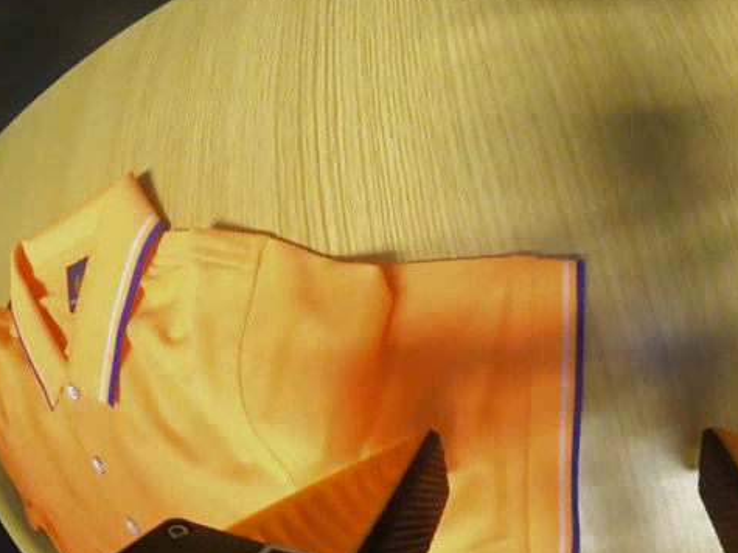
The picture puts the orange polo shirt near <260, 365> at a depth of 19.4 cm.
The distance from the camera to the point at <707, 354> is 12.5 cm.
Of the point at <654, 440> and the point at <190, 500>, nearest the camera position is the point at <654, 440>.
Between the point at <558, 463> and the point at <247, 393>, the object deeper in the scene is the point at <247, 393>.
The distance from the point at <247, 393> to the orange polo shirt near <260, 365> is 1.5 cm.
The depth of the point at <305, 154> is 19.9 cm.
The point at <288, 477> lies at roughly 18.4 cm from the camera.
